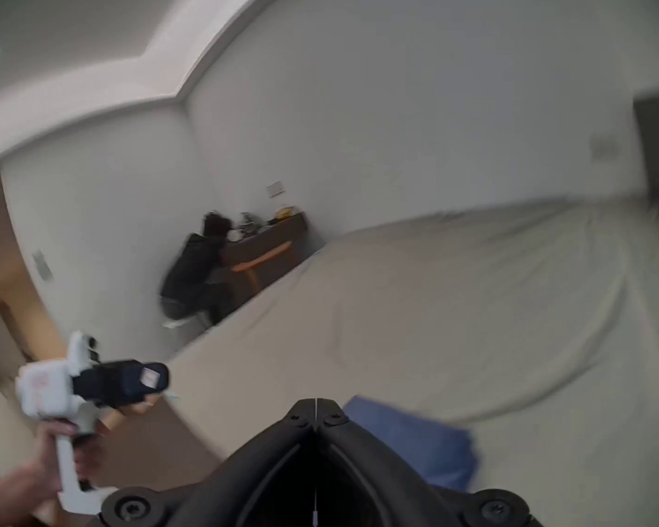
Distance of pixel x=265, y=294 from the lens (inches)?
about 49.6 inches
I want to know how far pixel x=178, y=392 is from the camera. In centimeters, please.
about 69.0 centimeters
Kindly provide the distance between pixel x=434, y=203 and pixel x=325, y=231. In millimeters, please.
about 834 millimeters
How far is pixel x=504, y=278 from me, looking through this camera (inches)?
about 24.0 inches
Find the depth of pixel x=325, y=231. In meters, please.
about 1.963 meters
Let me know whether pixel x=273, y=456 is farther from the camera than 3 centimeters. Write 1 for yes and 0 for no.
1
